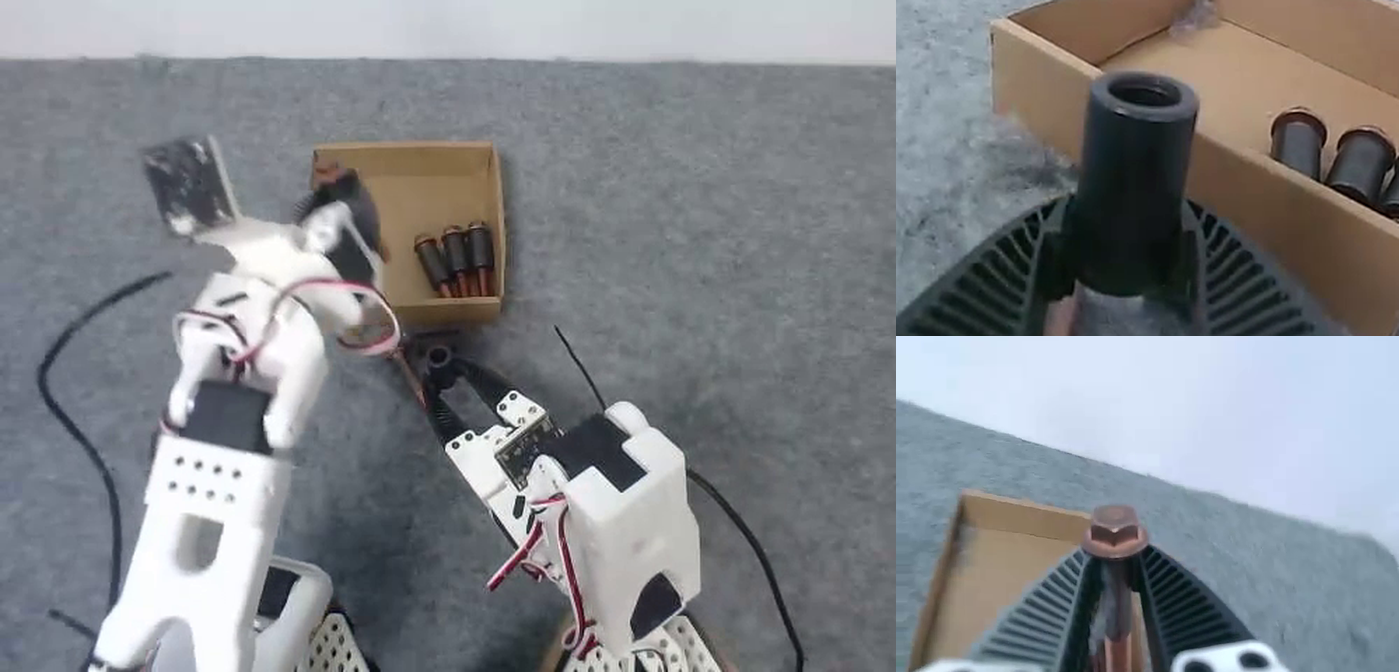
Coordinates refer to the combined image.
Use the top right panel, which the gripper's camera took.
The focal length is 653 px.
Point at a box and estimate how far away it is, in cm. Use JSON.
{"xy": [1294, 223], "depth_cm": 17.3}
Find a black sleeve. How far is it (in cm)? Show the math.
Location: (1135, 172)
Edges: (1112, 295), (1146, 73)
Size in the image = sqrt((1146 - 1112)^2 + (295 - 73)^2) = 225 px
Actual size ≈ 3.7 cm
Distance = focal length * actual size / size in the image = 653 * 3.7 / 225 = 10.7 cm
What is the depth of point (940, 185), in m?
0.204
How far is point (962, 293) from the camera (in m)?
0.089
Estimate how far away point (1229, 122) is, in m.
0.259
